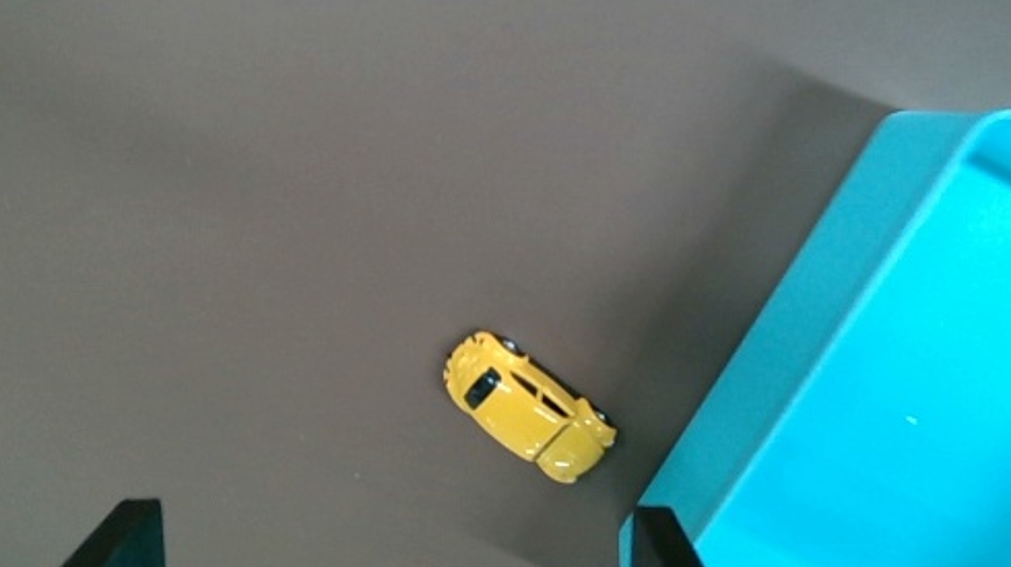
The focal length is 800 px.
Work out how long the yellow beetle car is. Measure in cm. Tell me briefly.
10 centimeters end to end.
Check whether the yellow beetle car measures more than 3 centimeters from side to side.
yes
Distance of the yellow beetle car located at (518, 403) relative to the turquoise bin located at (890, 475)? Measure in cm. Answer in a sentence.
I get 23 centimeters.
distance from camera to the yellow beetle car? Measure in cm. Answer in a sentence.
The depth is 44 centimeters.
